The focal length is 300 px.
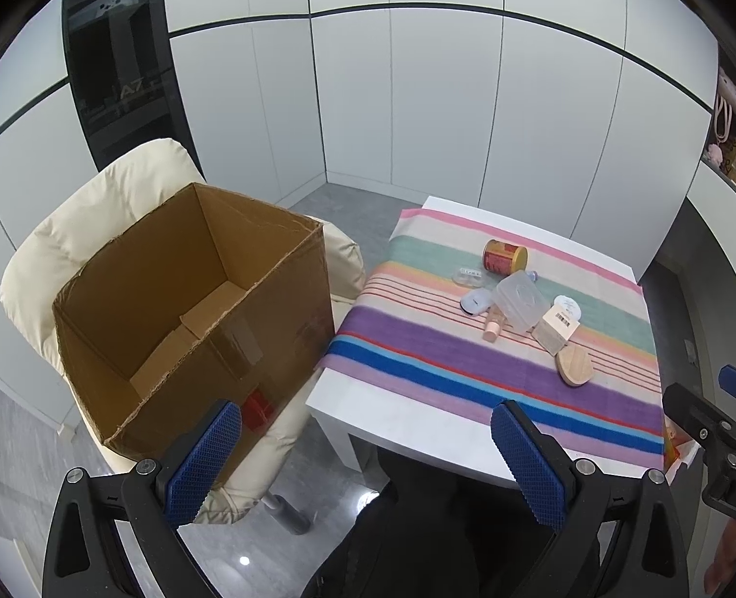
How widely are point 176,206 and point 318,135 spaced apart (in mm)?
1316

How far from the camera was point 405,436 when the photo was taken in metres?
0.315

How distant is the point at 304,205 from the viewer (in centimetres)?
153.3

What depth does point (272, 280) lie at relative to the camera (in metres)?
0.257

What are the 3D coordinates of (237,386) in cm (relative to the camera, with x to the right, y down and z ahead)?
(-13.1, 8.7, 27.0)

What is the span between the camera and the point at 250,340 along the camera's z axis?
26.1cm

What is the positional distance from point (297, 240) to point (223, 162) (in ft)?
3.269

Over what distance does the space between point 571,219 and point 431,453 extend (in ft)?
4.092

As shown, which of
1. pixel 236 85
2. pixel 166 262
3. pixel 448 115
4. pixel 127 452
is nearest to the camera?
pixel 127 452

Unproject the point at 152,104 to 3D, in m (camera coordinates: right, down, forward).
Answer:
(-0.712, -0.672, 0.639)

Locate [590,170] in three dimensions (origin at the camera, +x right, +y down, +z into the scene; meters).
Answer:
(0.893, -0.534, 0.871)

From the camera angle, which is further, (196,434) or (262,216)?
(262,216)

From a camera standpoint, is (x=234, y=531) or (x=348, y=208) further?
(x=348, y=208)

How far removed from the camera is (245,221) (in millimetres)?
382

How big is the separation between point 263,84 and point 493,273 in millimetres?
1224

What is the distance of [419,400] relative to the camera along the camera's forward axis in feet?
1.128

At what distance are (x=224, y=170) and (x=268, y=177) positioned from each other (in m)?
0.269

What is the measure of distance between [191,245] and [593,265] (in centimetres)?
78.8

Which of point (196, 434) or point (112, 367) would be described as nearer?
point (196, 434)

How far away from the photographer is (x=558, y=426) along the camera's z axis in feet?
0.993

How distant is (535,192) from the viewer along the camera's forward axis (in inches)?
43.09

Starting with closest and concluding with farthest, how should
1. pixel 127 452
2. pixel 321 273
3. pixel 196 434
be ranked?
pixel 196 434 < pixel 127 452 < pixel 321 273

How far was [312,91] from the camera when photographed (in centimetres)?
124.5
